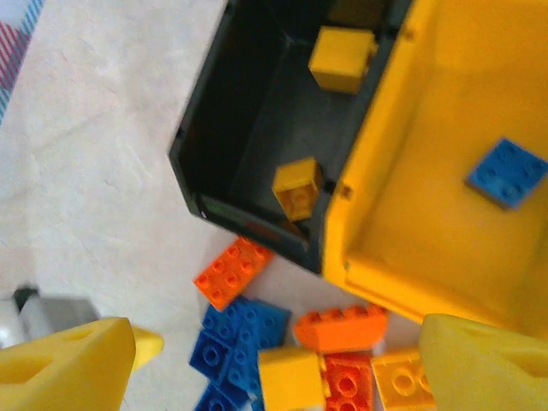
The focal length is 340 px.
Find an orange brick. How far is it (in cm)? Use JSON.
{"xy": [229, 274], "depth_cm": 26.0}
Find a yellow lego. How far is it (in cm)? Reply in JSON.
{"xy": [343, 53], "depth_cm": 23.4}
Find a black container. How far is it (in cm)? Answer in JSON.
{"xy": [259, 115], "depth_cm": 29.1}
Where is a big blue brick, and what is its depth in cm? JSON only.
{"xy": [509, 173], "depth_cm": 19.8}
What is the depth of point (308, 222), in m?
0.263
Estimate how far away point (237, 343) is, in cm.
26.0
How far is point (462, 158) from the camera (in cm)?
22.6
